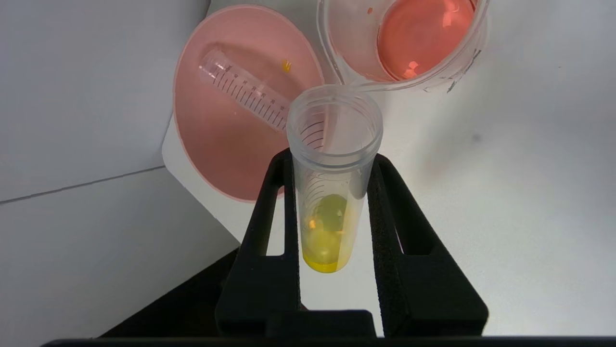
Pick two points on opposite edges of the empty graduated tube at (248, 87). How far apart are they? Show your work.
Physical size ≈ 2.7 cm
Opposite edges: (237, 103), (256, 77)
Size in pixels = √((256 - 237)² + (103 - 77)²) = 32 px
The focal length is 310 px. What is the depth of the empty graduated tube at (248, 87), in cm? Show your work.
Distance from the camera = focal length · physical size / size in pixels = 310 · 2.7 / 32 = 26.2 cm
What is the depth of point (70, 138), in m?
0.301
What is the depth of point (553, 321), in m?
0.234
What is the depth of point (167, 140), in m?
0.399
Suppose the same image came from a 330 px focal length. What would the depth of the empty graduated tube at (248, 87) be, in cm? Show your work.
Distance from the camera = focal length · physical size / size in pixels = 330 · 2.7 / 32 = 27.8 cm
